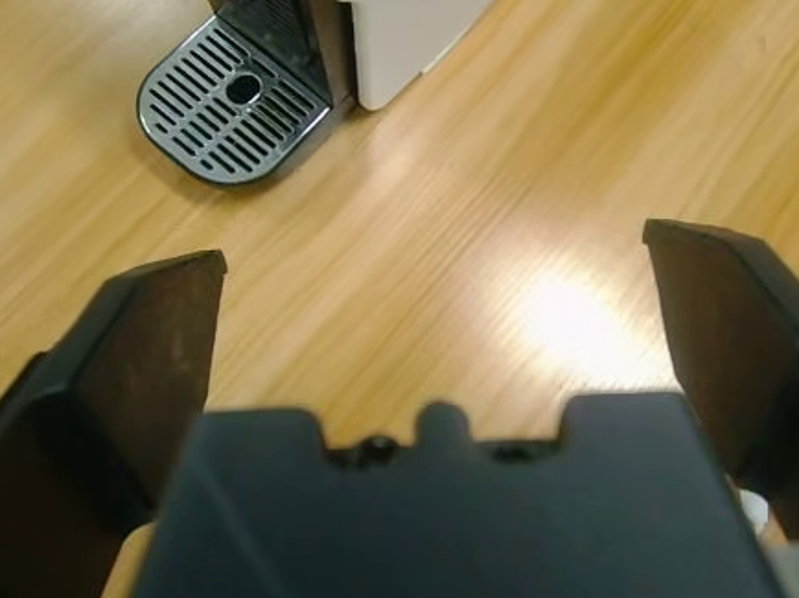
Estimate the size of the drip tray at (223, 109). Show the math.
Physical span: about 8.4 cm
Edge pixels: (163, 62), (286, 158)
Span in pixels = sqrt((286 - 163)^2 + (158 - 62)^2) = 156 px
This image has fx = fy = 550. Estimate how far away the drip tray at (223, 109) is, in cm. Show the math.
Distance from the camera = focal length * physical span / span in pixels = 550 * 8.4 / 156 = 29.6 cm
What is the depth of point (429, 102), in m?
0.330
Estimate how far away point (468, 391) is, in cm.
29.7
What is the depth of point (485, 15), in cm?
34.6
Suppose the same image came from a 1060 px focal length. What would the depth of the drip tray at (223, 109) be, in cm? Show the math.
Distance from the camera = focal length * physical span / span in pixels = 1060 * 8.4 / 156 = 57.1 cm
